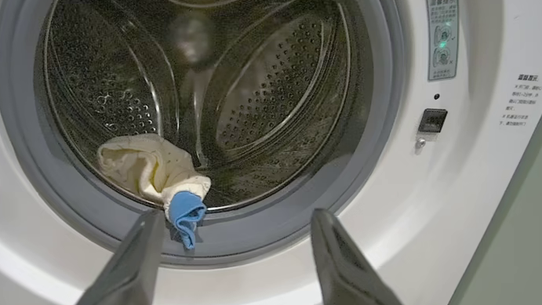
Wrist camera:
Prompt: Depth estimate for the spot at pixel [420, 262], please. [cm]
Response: The camera is 42 cm from the spot at pixel [420, 262].

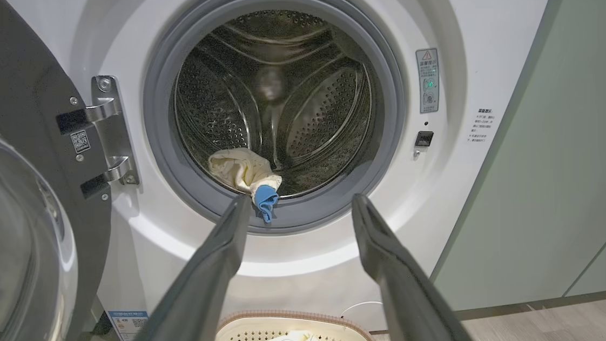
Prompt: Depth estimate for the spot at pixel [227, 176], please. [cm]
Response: The camera is 46 cm from the spot at pixel [227, 176].

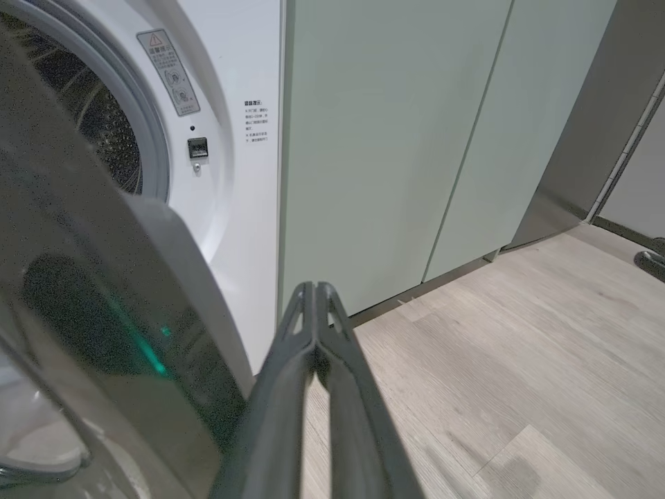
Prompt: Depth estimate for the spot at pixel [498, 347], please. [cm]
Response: The camera is 86 cm from the spot at pixel [498, 347].

